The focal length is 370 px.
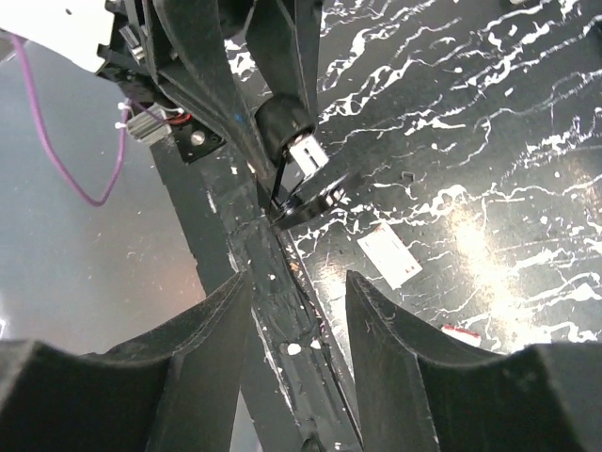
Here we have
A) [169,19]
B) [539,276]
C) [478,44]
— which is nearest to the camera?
[169,19]

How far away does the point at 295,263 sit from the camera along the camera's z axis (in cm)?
45.7

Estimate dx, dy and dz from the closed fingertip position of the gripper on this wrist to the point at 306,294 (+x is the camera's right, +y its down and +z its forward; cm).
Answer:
(0.7, 5.9, 30.2)

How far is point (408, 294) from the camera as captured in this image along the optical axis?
0.413 meters

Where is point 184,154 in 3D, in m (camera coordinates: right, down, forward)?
(-0.161, -0.103, 0.508)

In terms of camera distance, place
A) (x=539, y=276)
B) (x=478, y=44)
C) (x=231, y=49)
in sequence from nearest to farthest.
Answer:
1. (x=539, y=276)
2. (x=478, y=44)
3. (x=231, y=49)

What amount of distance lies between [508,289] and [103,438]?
0.417 meters

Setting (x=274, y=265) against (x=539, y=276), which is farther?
(x=274, y=265)

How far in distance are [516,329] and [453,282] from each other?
76 millimetres

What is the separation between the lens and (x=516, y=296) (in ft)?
1.252

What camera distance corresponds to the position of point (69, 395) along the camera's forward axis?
0.040 meters

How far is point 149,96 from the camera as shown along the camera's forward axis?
16.94 inches

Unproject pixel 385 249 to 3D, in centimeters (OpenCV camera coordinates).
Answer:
(9.3, 2.1, 41.2)

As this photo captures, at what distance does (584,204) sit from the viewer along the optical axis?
0.370m

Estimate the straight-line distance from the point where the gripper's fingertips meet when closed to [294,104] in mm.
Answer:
91

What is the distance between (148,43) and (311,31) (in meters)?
0.076

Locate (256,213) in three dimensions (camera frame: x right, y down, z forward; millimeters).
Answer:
(-58, -21, 476)

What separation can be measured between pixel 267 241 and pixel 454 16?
34.4 centimetres

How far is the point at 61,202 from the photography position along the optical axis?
1.876ft

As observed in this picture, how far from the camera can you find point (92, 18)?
343 mm

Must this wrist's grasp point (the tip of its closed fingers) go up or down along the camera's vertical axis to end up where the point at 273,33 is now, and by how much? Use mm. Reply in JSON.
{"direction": "up", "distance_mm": 114}

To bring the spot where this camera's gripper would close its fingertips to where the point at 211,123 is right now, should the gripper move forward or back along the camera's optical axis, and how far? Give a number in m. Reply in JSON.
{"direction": "forward", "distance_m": 0.048}

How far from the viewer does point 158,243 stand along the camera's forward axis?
51.3cm

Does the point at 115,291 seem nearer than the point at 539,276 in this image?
No

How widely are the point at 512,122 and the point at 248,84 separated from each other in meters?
0.322

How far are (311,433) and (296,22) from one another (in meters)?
0.430

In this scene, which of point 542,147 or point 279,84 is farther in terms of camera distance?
point 542,147
